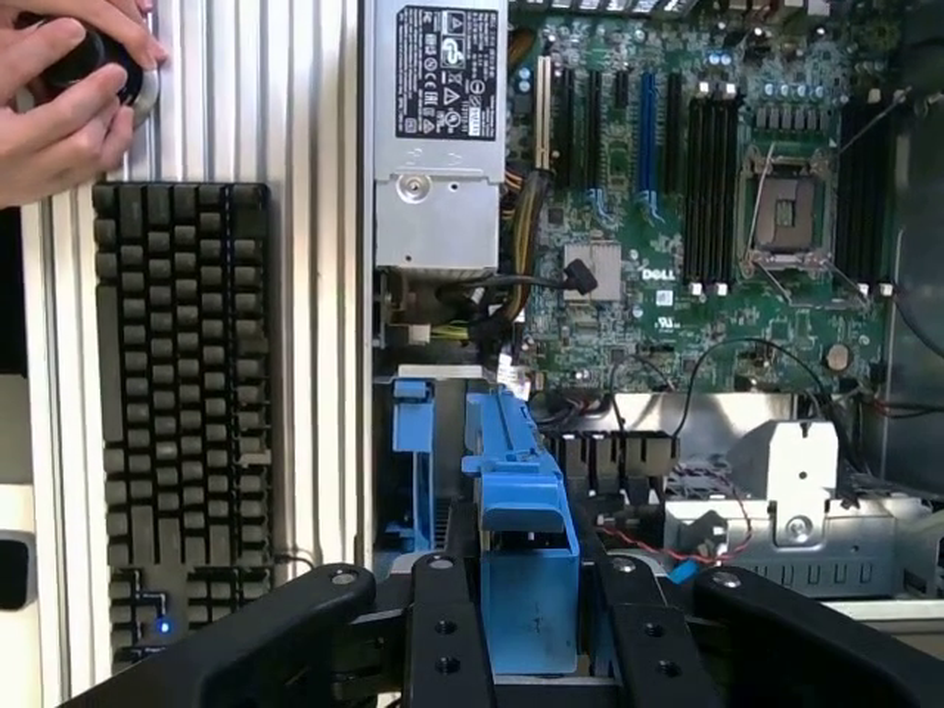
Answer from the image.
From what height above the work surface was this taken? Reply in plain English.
The camera is at 18.3 inches.
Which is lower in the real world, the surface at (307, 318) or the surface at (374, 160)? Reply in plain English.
It's the surface at (307, 318).
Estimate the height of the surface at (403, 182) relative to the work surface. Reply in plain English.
Its height is 6.5 inches.
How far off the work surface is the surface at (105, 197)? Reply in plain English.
Its height is 1.3 inches.
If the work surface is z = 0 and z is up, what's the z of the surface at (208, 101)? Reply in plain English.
It's 0.0 inches up.
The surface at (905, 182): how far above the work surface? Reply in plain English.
It's 0.8 inches up.
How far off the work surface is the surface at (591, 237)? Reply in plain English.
It's 0.6 inches up.
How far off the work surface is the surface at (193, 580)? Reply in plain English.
It's 1.2 inches up.
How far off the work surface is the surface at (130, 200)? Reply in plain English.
Its height is 1.4 inches.
